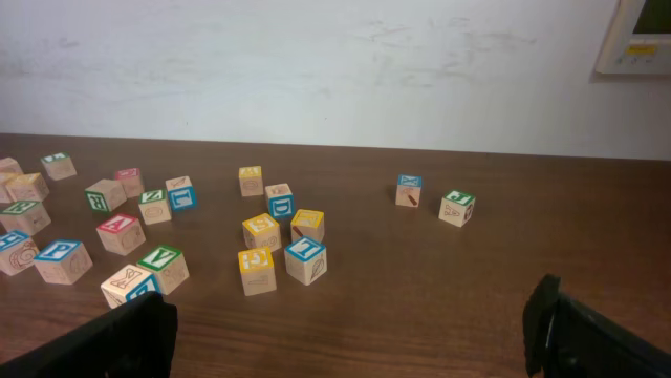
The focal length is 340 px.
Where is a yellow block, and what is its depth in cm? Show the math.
Pixel: (255, 258)
Edges: (240, 261), (271, 257)
Apparent size = sqrt((271 - 240)**2 + (261 - 257)**2) = 31 px
True size ~ 2.9 cm
Distance from the camera = focal length * true size / apparent size = 340 * 2.9 / 31 = 31.8 cm
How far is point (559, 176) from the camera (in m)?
0.533
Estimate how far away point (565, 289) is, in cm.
32.9
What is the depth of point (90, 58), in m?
0.599
